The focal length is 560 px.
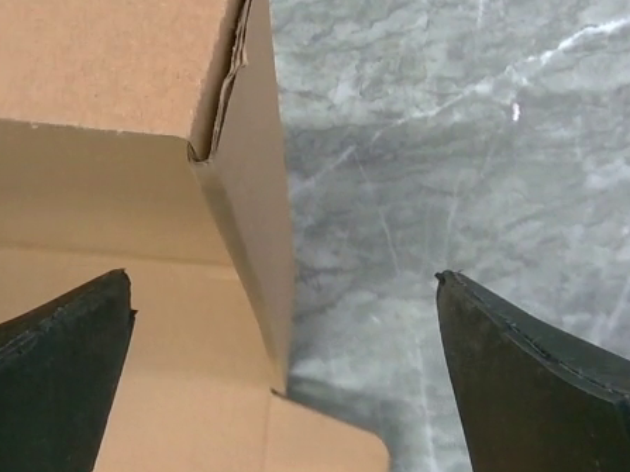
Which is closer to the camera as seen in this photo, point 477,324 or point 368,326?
point 477,324

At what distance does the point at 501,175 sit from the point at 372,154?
6.5 cm

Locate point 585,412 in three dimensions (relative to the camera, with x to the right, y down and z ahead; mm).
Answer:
(35, 23, 74)

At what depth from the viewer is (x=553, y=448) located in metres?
0.084

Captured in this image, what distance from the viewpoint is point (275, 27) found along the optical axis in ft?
0.940

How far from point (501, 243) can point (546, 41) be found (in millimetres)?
105

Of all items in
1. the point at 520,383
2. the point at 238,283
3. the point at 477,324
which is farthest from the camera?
the point at 238,283

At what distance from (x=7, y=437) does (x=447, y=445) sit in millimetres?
230

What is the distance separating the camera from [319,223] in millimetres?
282

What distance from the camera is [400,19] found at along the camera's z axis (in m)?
0.283

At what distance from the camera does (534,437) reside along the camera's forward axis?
0.296 ft

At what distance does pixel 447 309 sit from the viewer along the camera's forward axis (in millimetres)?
145

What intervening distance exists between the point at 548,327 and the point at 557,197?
19.1cm

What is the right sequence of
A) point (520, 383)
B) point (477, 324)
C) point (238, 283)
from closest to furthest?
point (520, 383) → point (477, 324) → point (238, 283)

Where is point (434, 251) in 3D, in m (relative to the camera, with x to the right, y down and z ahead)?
(0.060, 0.008, 0.278)

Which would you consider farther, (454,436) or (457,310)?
(454,436)

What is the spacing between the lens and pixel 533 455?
0.091m

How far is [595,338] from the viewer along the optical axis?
273 millimetres

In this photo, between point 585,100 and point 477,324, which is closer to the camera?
point 477,324

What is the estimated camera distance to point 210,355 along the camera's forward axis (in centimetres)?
27.4

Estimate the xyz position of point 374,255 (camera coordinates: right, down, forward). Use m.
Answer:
(0.030, 0.010, 0.280)

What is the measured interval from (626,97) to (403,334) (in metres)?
0.162

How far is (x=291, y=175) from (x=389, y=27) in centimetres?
9.2
